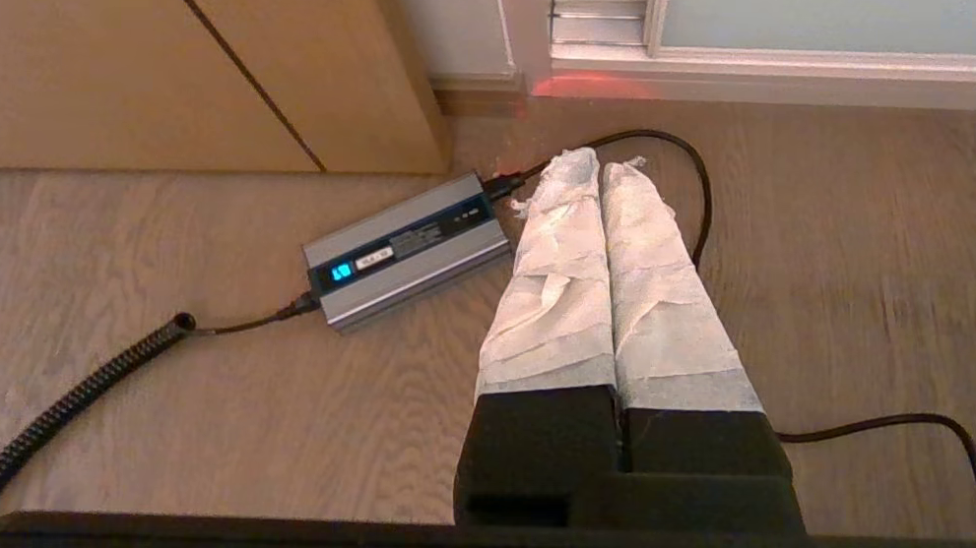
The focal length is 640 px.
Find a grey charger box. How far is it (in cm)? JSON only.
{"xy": [397, 254], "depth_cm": 74.8}
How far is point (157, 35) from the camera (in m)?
0.58
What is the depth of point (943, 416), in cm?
66.6
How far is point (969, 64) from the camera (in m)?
0.78
